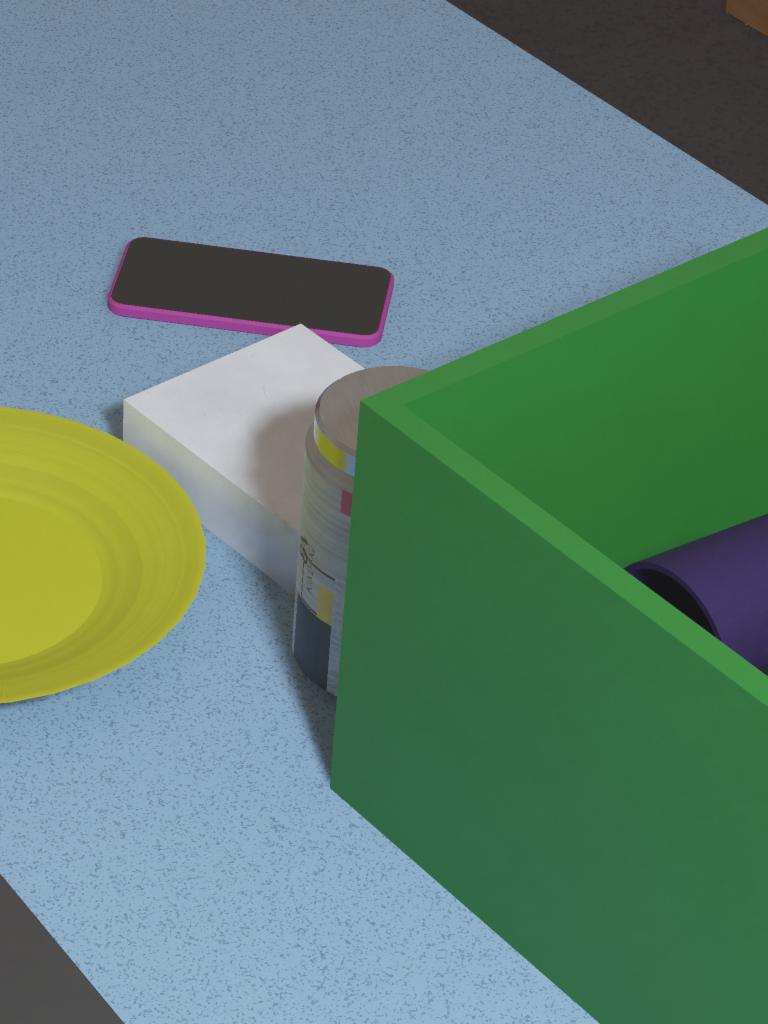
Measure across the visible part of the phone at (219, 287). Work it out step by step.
Actual size ≈ 15.5 cm
Edges: (116, 274), (387, 309)
Size in pixels = √((387 - 116)² + (309 - 274)²) = 273 px
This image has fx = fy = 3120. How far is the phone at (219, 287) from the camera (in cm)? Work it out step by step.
Distance = focal length × actual size / size in pixels = 3120 × 15.5 / 273 = 177.1 cm
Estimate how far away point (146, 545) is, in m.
1.563
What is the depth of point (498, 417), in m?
1.364
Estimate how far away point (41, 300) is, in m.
1.754
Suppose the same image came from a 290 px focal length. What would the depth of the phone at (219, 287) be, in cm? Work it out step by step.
Distance = focal length × actual size / size in pixels = 290 × 15.5 / 273 = 16.5 cm
